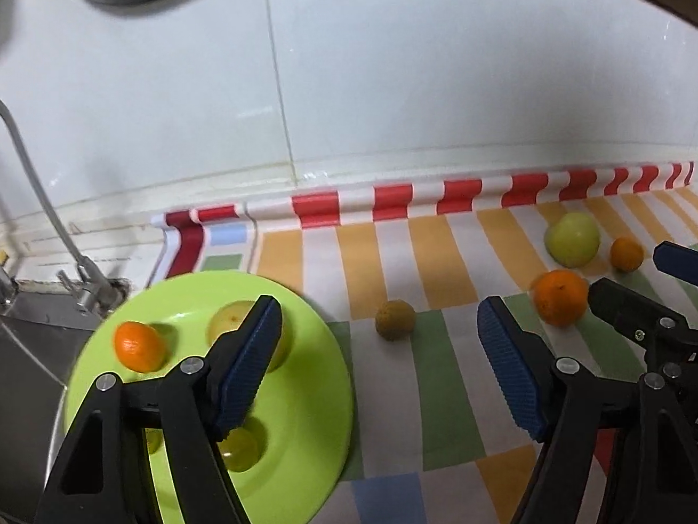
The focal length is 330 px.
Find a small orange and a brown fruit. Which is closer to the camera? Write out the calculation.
Small orange: pixel (138, 345), depth ≈ 16.3 cm
Brown fruit: pixel (394, 319), depth ≈ 20.6 cm
Depths: 16.3 < 20.6
Closer: small orange
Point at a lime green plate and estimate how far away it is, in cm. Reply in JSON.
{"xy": [307, 407], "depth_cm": 16.2}
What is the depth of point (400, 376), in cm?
19.1
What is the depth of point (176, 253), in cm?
28.8
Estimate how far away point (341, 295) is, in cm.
24.6
